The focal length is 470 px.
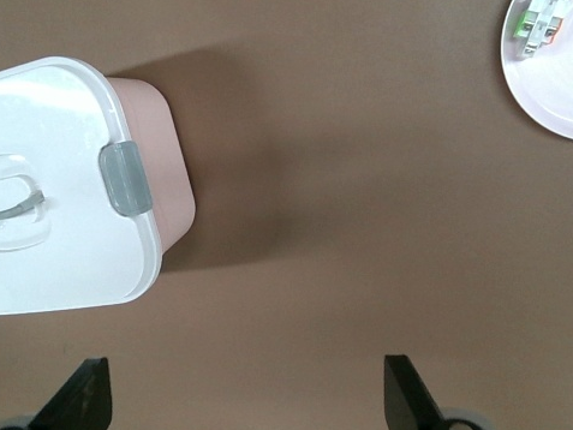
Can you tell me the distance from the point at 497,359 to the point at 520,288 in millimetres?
88

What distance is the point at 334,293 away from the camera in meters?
0.552

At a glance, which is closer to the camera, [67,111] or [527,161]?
[67,111]

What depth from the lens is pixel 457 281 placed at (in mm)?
508

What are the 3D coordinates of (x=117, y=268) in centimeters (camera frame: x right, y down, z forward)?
(-16.0, 5.0, 43.8)

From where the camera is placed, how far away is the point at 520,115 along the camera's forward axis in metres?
0.442

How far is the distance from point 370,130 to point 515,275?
0.214 meters

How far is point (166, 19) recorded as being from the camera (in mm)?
511

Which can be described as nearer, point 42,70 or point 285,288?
point 42,70

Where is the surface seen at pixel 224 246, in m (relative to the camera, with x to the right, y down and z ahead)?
(-0.077, 0.039, 0.576)

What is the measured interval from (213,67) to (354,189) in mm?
208

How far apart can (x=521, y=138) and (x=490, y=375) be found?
0.870ft

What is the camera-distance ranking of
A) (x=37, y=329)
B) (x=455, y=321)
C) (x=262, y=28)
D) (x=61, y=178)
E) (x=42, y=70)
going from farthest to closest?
(x=37, y=329) → (x=455, y=321) → (x=262, y=28) → (x=61, y=178) → (x=42, y=70)

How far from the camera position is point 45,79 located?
0.397m

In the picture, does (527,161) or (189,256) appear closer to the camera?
(527,161)

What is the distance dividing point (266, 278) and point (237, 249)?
50 mm

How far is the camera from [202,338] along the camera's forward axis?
0.626 metres

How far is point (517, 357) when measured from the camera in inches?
20.22

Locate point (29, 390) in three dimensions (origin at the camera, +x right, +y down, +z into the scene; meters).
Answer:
(-0.421, 0.288, 0.759)

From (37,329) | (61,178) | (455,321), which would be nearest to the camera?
(61,178)

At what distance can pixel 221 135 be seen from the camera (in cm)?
53.4

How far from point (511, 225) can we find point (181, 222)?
0.350 metres

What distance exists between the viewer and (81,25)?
0.541m
